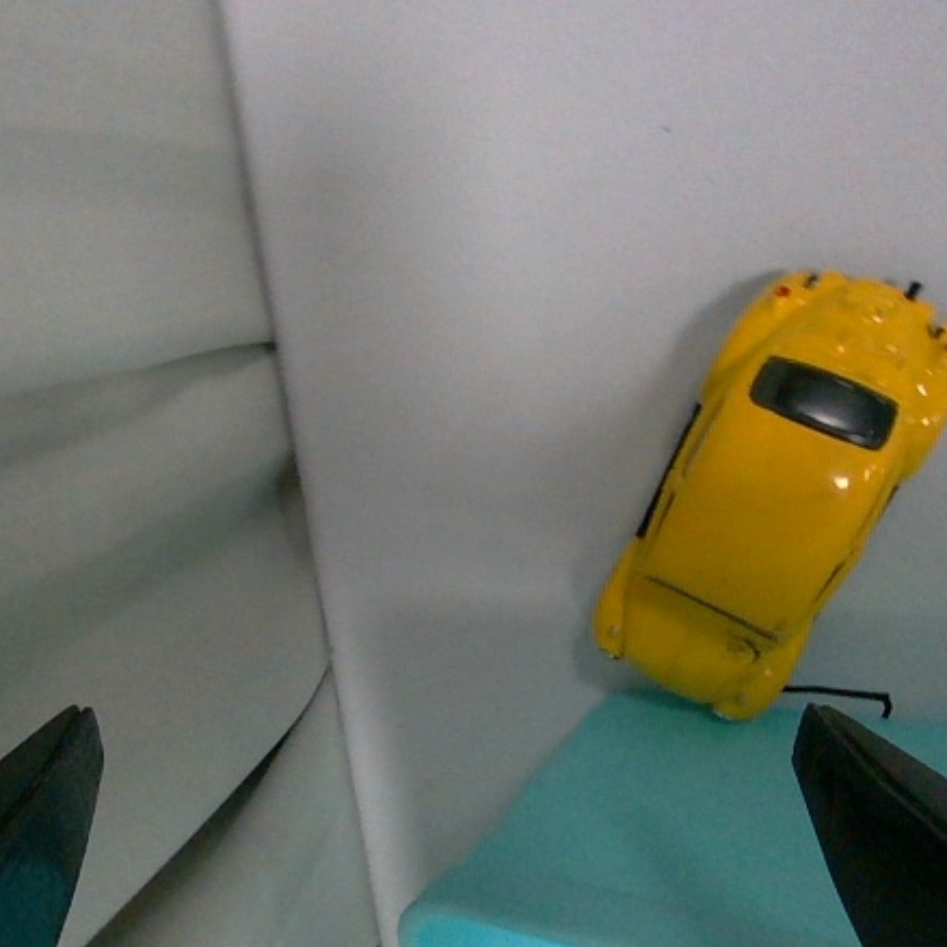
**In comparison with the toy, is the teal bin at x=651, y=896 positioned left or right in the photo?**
left

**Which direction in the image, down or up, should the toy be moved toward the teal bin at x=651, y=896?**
down

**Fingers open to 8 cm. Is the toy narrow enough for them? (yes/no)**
yes

